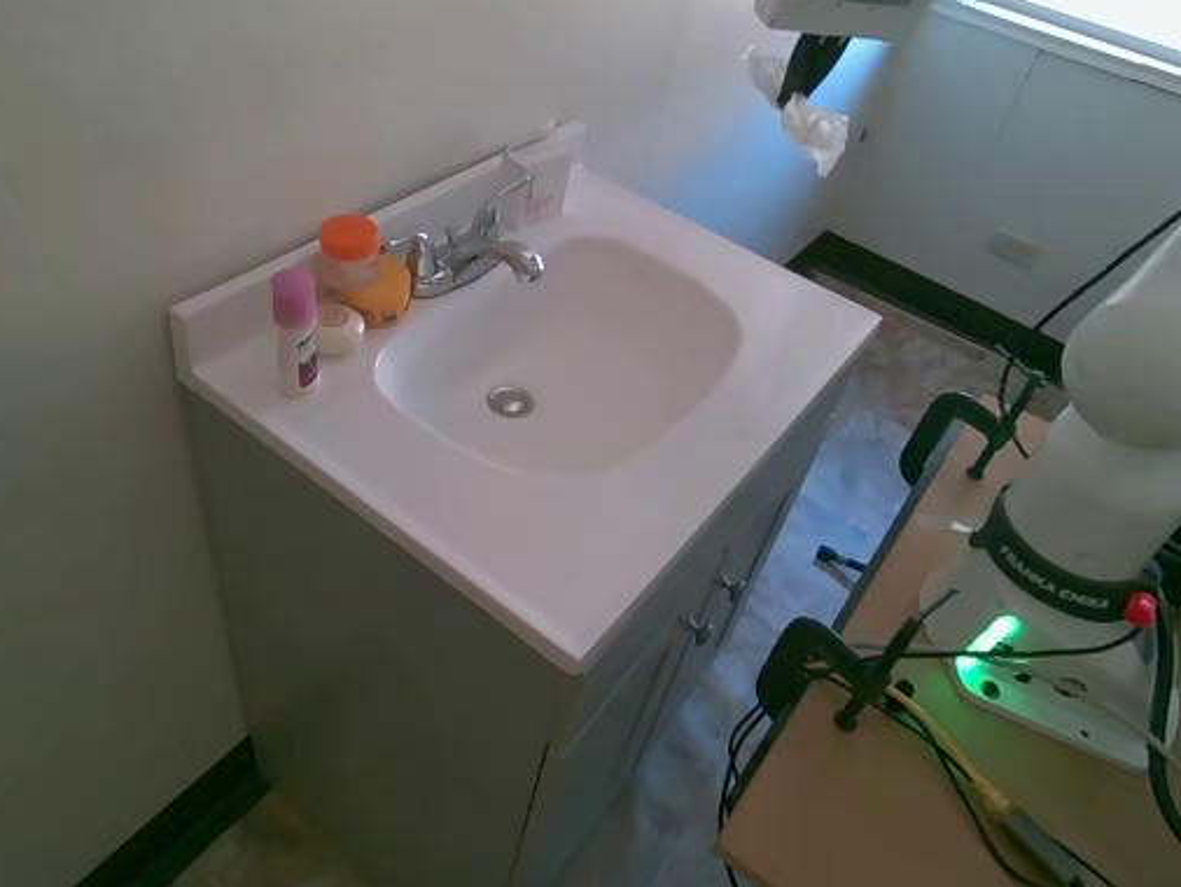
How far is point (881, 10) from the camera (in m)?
0.940
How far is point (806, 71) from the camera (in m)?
0.981
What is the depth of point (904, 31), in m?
0.974
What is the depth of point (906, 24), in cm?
96.7
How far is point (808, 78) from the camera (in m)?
0.992
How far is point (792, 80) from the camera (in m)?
0.996
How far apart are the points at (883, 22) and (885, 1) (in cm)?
2.4
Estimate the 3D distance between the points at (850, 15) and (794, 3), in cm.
7.6
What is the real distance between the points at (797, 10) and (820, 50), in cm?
7.6
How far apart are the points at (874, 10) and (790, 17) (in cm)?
10.1
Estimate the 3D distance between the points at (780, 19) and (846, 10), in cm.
7.6
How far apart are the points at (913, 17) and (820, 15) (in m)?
0.122
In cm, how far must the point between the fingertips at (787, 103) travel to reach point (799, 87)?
3.0
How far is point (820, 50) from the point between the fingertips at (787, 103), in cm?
7.4
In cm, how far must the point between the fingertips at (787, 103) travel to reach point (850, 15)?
11.9
